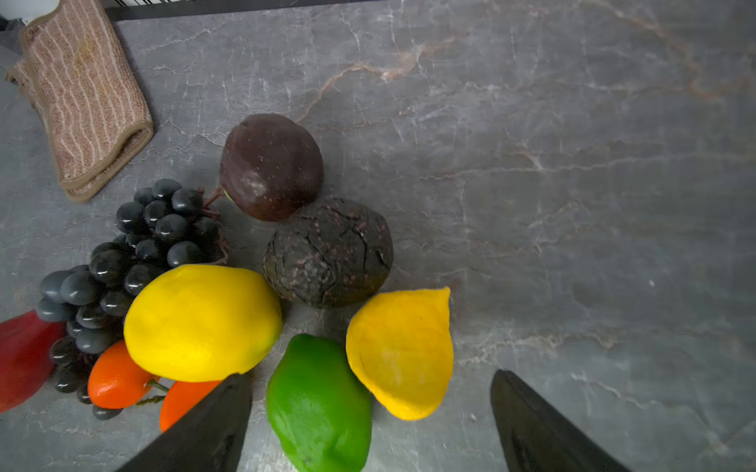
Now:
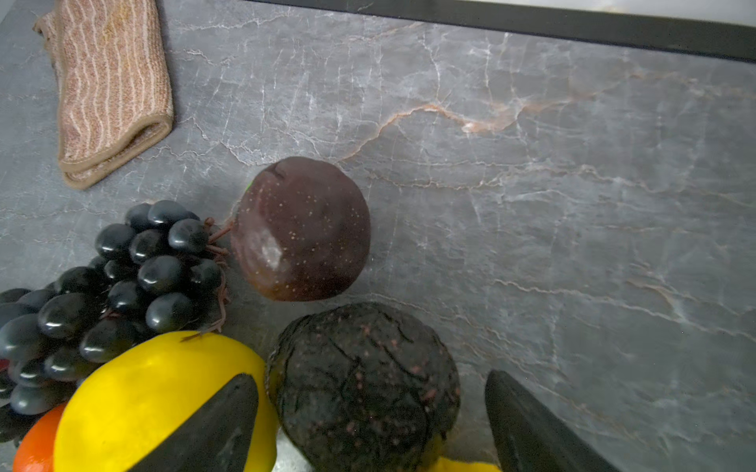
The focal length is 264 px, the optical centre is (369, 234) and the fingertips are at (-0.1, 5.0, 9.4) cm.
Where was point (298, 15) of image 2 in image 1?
[241, 19]
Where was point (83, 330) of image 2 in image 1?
[124, 274]
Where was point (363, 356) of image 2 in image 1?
[318, 214]
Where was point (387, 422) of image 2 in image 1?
[339, 248]
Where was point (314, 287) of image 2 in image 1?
[284, 197]
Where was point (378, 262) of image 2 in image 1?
[336, 190]
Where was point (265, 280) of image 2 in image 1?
[249, 196]
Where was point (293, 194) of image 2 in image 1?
[256, 132]
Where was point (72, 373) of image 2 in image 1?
[122, 309]
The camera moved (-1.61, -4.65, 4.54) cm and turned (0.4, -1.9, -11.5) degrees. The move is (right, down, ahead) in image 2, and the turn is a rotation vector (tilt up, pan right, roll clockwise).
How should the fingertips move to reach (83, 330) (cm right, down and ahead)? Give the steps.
Same point in image 1: (124, 274)
Lens distortion: small
Corrected for the turn = (124, 274) rotated by (-0.4, 1.9, 11.5) degrees = (137, 227)
Shift in y = 227 - 330 = -103 px
Pixels from centre = 227 - 234 = -7 px
Depth = (focal length * move down - pixels from centre * move ahead) / shift = (264 * (-4.65) - (-7) * 4.54) / (-103) = (-1227.6 - (-31.78)) / (-103) = -1195.82 / (-103) = 11.6 cm
Right of the camera ~ -12.6 cm
Down from the camera ~ 4.0 cm
From the fingertips = (right, down, depth) - fingertips = (-12.6, 4.0, 11.6) - (-0.1, 5.0, 9.4) = (-12.5, -1.0, 2.2) cm
Between the fingers? no
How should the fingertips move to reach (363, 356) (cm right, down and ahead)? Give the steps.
Same point in image 1: (318, 214)
Lens distortion: small
Corrected for the turn = (318, 214) rotated by (-0.4, 1.9, 11.5) degrees = (332, 207)
Shift in y = 207 - 356 = -149 px
Pixels from centre = 207 - 234 = -27 px
Depth = (focal length * move down - pixels from centre * move ahead) / shift = (264 * (-4.65) - (-27) * 4.54) / (-149) = (-1227.6 - (-122.58)) / (-149) = -1105.02 / (-149) = 7.4 cm
Right of the camera ~ -0.2 cm
Down from the camera ~ 3.2 cm
From the fingertips = (right, down, depth) - fingertips = (-0.2, 3.2, 7.4) - (-0.1, 5.0, 9.4) = (-0.1, -1.8, -2.0) cm
Between the fingers? no
